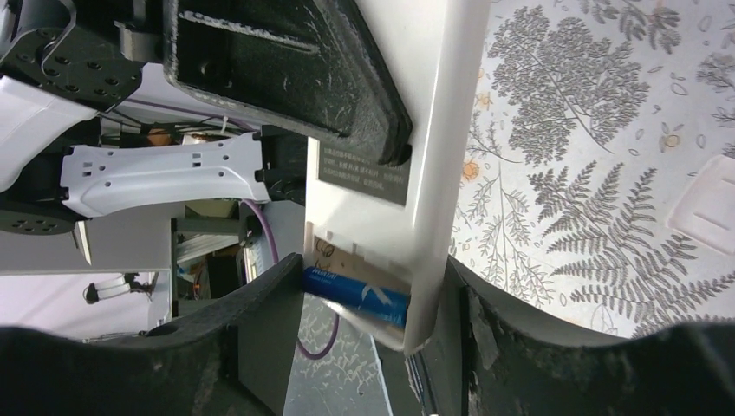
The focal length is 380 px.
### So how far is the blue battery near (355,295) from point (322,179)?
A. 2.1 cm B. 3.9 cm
B.

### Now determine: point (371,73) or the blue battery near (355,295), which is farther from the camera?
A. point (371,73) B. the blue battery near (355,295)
B.

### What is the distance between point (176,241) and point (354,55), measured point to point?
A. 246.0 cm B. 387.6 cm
A.

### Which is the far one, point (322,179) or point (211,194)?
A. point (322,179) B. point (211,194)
B.

